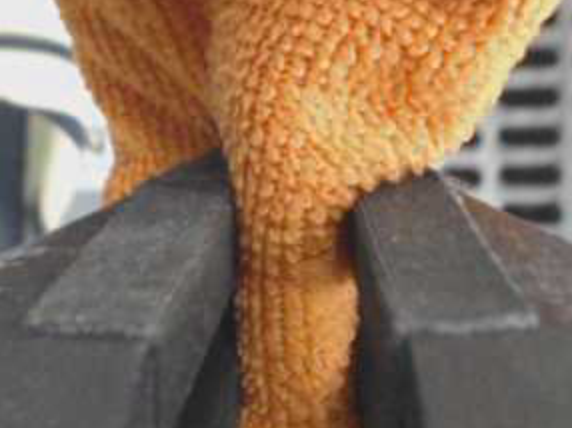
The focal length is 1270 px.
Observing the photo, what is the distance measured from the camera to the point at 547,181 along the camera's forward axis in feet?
1.483

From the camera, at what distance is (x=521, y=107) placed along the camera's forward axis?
17.55 inches

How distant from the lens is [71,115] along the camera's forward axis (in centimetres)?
36.5

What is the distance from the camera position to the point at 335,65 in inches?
4.93

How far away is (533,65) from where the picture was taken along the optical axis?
444 mm

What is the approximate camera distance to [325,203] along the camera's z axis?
12.5 centimetres

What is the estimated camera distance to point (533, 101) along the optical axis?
0.446 meters

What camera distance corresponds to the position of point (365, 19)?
0.412 ft

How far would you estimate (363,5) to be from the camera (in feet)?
0.412
